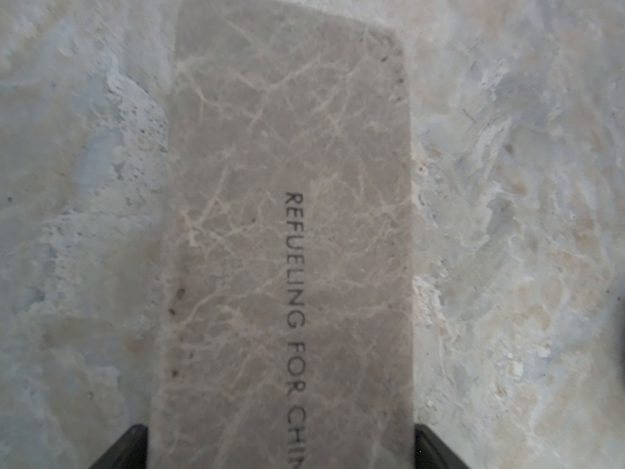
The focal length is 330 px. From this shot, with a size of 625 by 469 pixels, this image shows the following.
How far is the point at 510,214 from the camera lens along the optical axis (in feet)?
0.51

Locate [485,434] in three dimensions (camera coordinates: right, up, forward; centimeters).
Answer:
(6.7, -7.4, 13.3)

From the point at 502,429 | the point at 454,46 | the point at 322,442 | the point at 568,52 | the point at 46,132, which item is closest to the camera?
the point at 322,442

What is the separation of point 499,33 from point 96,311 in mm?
202

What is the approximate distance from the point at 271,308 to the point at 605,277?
0.569 ft

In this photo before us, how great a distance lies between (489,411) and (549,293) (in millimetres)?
57

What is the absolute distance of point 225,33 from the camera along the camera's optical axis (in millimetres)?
85

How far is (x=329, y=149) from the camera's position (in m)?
0.09

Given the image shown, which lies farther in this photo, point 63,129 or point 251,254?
point 63,129

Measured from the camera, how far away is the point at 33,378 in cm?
8.4

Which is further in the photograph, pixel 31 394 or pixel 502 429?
pixel 502 429

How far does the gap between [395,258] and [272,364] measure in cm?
4.0

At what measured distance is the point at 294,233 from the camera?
0.264ft

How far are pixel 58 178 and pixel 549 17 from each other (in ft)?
0.76

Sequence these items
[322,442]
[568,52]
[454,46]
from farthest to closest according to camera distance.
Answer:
1. [568,52]
2. [454,46]
3. [322,442]

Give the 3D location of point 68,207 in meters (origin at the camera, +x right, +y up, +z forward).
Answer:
(-0.074, 0.008, 0.094)

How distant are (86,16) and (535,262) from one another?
0.20 m

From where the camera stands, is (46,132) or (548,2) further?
(548,2)

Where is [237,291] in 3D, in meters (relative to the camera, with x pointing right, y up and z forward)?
(-0.018, -0.012, 0.074)

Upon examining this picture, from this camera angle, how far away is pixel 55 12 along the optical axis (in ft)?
0.33

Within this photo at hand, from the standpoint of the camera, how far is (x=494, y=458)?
13.3 cm

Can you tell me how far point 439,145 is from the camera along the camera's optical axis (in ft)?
0.48

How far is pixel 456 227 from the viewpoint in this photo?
0.14 metres
